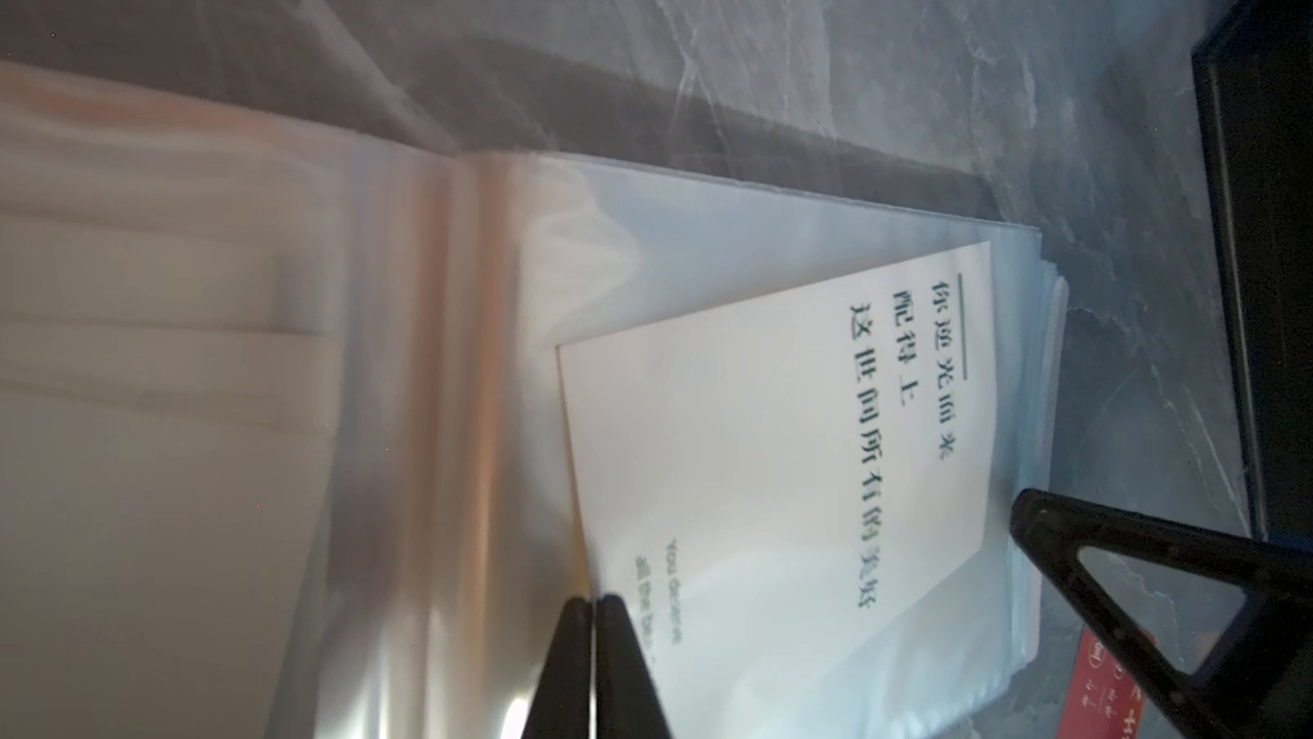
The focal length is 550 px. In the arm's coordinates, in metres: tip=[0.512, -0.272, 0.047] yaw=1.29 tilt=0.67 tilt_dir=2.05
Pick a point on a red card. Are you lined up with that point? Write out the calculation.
Red card: pixel (1098, 734)
Going straight down, the gripper lands at: (539, 564)
Error right in the image: about 0.282 m
Error up in the image: about -0.140 m
Image right, in the arm's axes = (cos(yaw), sin(yaw)) = (cos(1.29), sin(1.29)) = (0.277, 0.961)
Image up, in the arm's axes = (-sin(yaw), cos(yaw)) = (-0.961, 0.277)
Move = error right * image right + error up * image up = 0.282 * (0.277, 0.961) + (-0.140) * (-0.961, 0.277) = (0.213, 0.232) m
Target = tip + move = (0.512, -0.272) + (0.213, 0.232) = (0.725, -0.040) m
Length of the move = sqrt(0.213^2 + 0.232^2) = 0.315 m
Lined up (within 0.02 m)? 0.315 >= 0.02, so no
